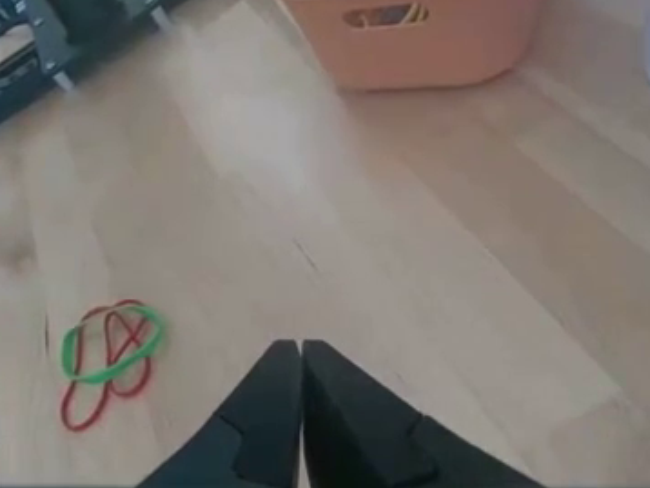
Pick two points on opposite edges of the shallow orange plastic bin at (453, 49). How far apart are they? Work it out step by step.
Real span ≈ 12.7 cm
Edges: (296, 19), (534, 19)
Span in the image = 534 - 296 = 238 px
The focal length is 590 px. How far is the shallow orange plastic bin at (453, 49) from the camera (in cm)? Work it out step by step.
Depth = focal length · real span / span in the image = 590 · 12.7 / 238 = 31.5 cm
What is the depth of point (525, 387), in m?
0.239
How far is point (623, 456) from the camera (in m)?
0.211
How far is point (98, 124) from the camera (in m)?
0.491
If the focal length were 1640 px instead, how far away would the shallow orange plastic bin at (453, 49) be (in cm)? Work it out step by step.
Depth = focal length · real span / span in the image = 1640 · 12.7 / 238 = 87.5 cm
